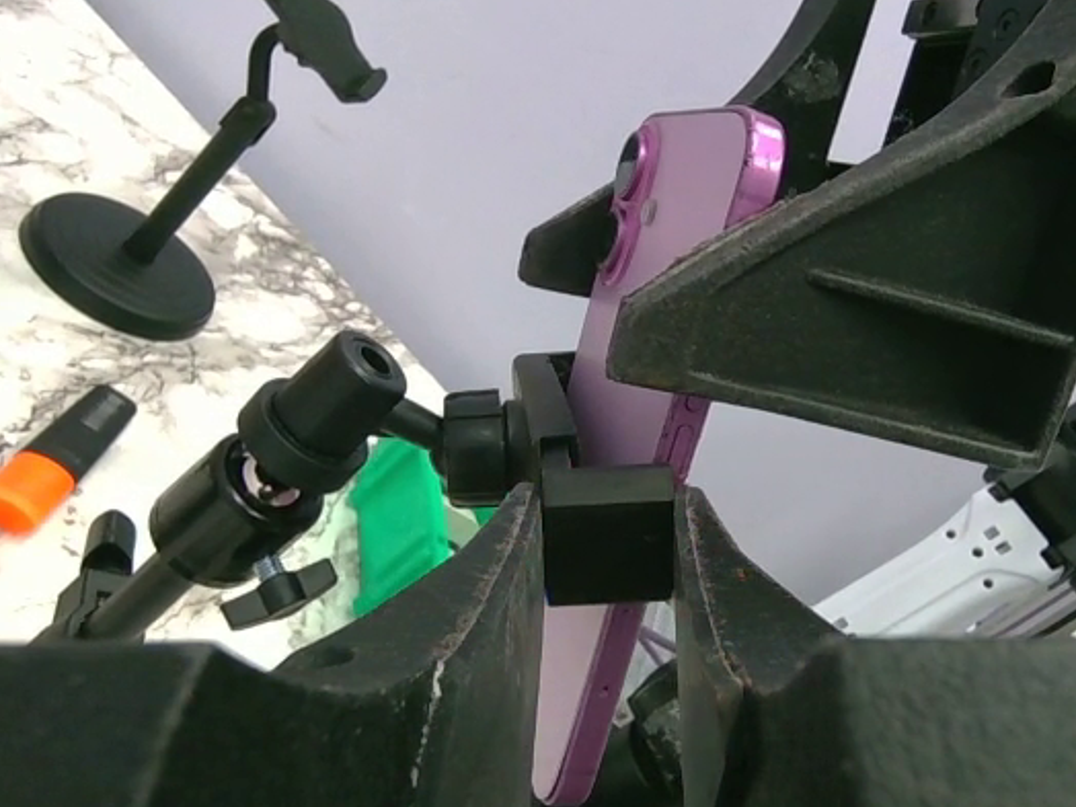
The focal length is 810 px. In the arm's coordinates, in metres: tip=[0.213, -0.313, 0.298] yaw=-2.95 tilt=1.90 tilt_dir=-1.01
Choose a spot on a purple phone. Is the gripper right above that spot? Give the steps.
Purple phone: pixel (697, 171)
Spot straight below the gripper: (611, 504)
Gap right in the image ≈ -0.030 m, ignoring height (the point only appears right of the landing spot because of the viewpoint)
Gap up in the image ≈ 0.027 m
Image right, in the arm's axes = (cos(yaw), sin(yaw)) = (cos(-2.95), sin(-2.95)) = (-0.982, -0.190)
Image up, in the arm's axes = (-sin(yaw), cos(yaw)) = (0.190, -0.982)
Move = gap right × image right + gap up × image up = -0.030 × (-0.982, -0.190) + 0.027 × (0.190, -0.982) = (0.035, -0.021) m
New position = tip + move = (0.213, -0.313) + (0.035, -0.021) = (0.248, -0.334) m
Distance to move = √(0.035² + (-0.021)²) = 0.041 m
Lined up (within 0.02 m)? 0.041 ≥ 0.02, so no
